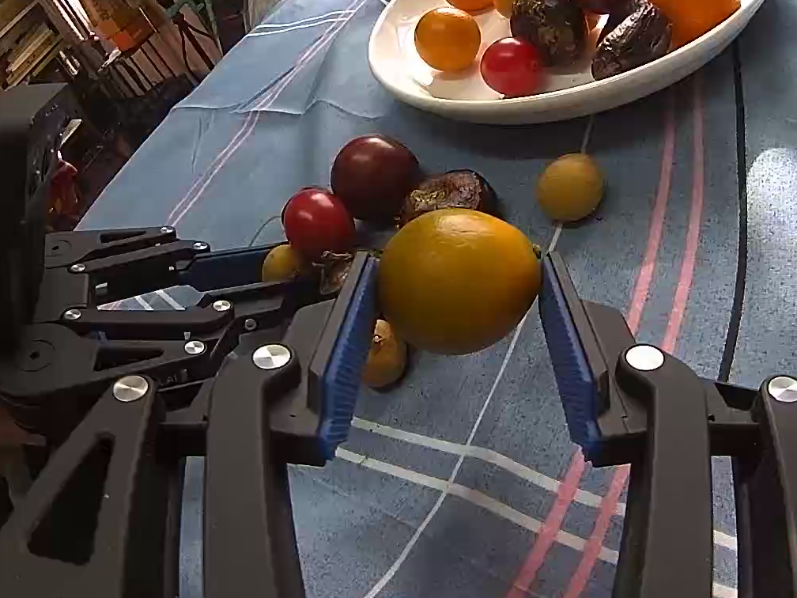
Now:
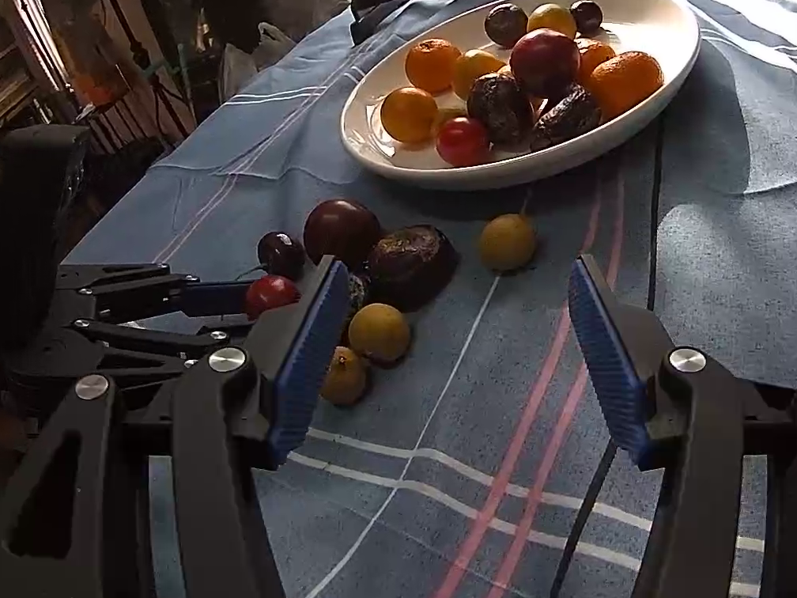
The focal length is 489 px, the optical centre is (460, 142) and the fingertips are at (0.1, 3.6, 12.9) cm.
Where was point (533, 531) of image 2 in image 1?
[605, 548]
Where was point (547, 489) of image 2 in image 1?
[623, 498]
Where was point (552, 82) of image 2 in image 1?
out of view
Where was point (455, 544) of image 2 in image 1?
[514, 562]
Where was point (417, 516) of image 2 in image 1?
[471, 527]
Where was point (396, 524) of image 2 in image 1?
[446, 536]
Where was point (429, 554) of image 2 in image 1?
[485, 574]
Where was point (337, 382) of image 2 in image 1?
[375, 363]
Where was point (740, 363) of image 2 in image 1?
out of view
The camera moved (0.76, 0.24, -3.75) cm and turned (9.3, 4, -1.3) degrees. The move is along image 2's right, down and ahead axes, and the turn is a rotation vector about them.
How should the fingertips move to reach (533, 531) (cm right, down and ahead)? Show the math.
In image 1: (605, 548)
Lens distortion: too large to triangulate
Estimated depth ≈ 11.1 cm
Right of the camera ≈ 2.2 cm
Down from the camera ≈ 11.7 cm
Offset = (right, down, depth) − fingertips = (2.2, 11.7, 11.1) − (0.1, 3.6, 12.9) = (2.1, 8.1, -1.8) cm
Would closing now pinch that exact spot? no
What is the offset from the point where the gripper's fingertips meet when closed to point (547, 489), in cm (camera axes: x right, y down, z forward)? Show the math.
In image 1: (623, 498)
Lens distortion: too large to triangulate
Estimated depth ≈ 12.2 cm
Right of the camera ≈ 2.7 cm
Down from the camera ≈ 10.8 cm
Offset = (right, down, depth) − fingertips = (2.7, 10.8, 12.2) − (0.1, 3.6, 12.9) = (2.6, 7.2, -0.7) cm
Would closing now pinch that exact spot? no
